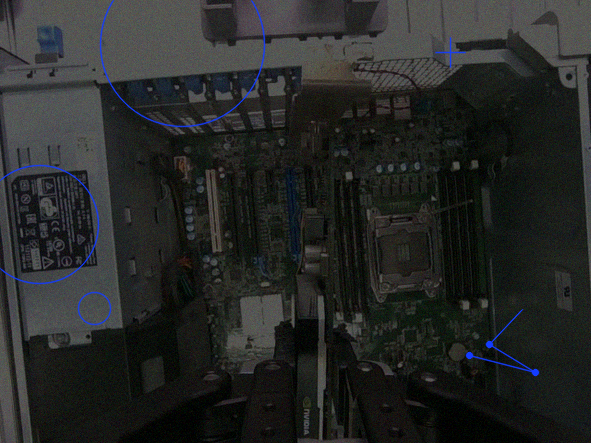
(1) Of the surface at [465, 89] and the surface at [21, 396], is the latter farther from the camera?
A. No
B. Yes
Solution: A
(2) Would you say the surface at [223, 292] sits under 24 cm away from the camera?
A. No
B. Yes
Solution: A
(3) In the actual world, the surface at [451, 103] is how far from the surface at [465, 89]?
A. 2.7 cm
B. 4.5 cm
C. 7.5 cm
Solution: B
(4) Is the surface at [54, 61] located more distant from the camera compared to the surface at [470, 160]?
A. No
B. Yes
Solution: A
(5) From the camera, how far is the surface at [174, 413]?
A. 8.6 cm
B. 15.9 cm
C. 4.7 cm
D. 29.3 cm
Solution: A
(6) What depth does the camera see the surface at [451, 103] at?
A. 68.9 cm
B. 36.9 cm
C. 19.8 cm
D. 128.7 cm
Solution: B
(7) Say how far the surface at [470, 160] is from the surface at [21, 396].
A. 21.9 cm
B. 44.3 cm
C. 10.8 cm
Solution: B
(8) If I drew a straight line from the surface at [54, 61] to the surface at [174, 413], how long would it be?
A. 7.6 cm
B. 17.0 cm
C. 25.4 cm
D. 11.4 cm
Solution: C
